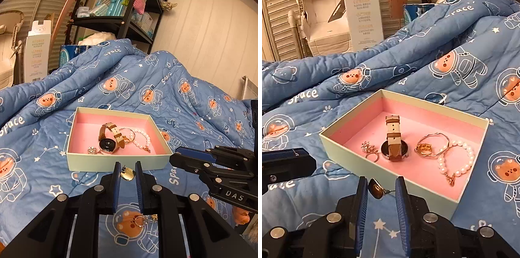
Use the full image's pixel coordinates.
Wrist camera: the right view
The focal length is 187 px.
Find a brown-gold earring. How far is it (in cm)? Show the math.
Location: (376, 189)
Edge pixels: (368, 183), (384, 195)
Span in the image = sqrt((384 - 368)**2 + (195 - 183)**2) = 20 px
Real span ~ 1.3 cm
Distance = focal length * real span / span in the image = 187 * 1.3 / 20 = 12.2 cm
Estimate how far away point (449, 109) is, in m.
0.275
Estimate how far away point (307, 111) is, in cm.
36.4
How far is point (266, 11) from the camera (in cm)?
102.4
